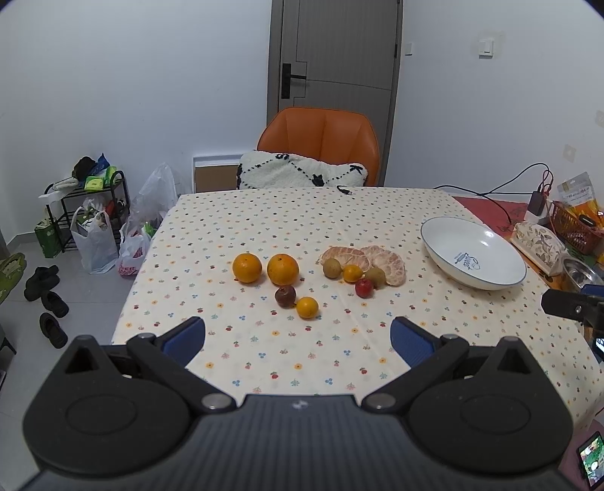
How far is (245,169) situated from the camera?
3.191 feet

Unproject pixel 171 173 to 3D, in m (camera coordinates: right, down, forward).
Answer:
(-0.748, -0.462, 1.471)

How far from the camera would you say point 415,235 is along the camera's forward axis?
1.628ft

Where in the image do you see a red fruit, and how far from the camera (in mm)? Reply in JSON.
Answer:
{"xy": [363, 288], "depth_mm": 344}

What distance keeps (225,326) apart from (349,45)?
1.84 metres

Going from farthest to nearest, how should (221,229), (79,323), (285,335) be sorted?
(79,323), (221,229), (285,335)

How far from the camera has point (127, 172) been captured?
1590mm

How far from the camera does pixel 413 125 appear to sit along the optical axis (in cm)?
152.8

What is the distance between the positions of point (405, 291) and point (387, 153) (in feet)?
5.81

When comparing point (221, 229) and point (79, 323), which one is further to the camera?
point (79, 323)

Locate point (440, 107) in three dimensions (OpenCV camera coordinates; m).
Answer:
(0.768, -0.787, 1.243)

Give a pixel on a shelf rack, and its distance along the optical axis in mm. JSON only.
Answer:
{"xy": [67, 214], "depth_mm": 1554}

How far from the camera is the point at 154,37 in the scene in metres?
1.16

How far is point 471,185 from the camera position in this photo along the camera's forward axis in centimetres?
113.4

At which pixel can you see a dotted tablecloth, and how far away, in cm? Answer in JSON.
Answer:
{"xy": [340, 223], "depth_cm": 51.6}

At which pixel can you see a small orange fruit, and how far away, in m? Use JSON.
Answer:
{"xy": [307, 307], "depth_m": 0.309}

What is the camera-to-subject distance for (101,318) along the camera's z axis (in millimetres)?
1171

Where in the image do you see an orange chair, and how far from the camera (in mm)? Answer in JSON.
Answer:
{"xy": [321, 140], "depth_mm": 1054}

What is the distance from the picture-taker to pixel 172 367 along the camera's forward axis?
2.85 inches

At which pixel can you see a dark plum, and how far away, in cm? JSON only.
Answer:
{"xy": [285, 297], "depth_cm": 32.2}

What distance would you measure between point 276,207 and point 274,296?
0.847 ft

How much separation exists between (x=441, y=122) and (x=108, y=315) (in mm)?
2050

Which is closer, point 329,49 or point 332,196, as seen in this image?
point 332,196
